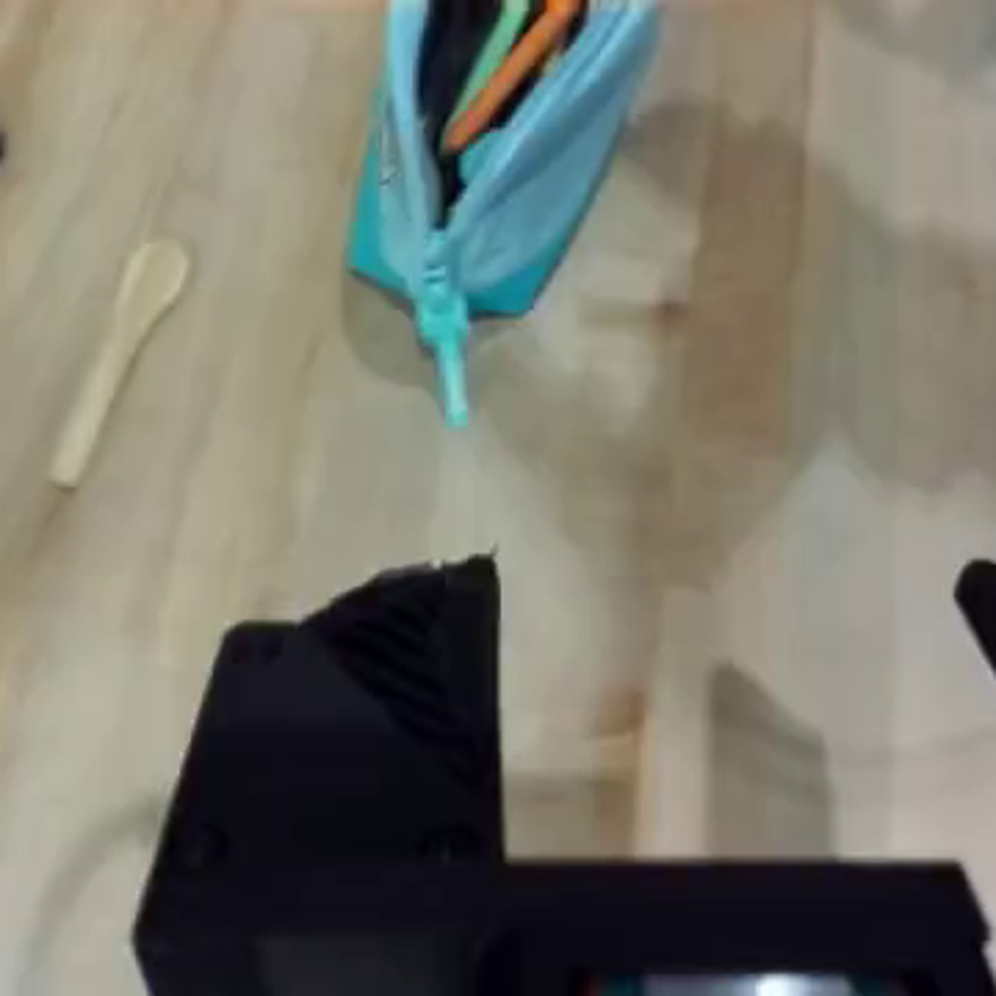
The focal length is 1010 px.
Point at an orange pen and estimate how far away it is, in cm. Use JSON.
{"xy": [471, 123], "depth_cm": 39.4}
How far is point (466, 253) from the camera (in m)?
0.374
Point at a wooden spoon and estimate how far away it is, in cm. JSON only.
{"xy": [159, 266], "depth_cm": 41.4}
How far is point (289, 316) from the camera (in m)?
0.414
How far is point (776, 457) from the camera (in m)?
0.405
